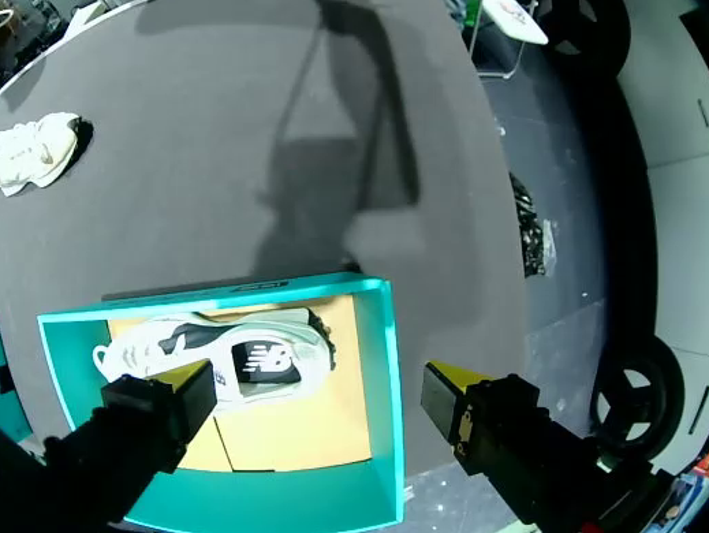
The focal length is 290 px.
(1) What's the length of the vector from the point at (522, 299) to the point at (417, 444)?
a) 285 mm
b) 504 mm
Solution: a
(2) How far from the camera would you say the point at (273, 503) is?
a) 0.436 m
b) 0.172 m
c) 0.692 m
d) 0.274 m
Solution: d
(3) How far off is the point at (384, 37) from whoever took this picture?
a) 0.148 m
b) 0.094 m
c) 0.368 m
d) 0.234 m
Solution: c
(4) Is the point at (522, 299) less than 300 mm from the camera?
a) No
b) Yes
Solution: a
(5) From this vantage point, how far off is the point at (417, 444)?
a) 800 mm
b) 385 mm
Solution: b
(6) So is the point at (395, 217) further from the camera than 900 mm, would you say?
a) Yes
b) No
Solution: b
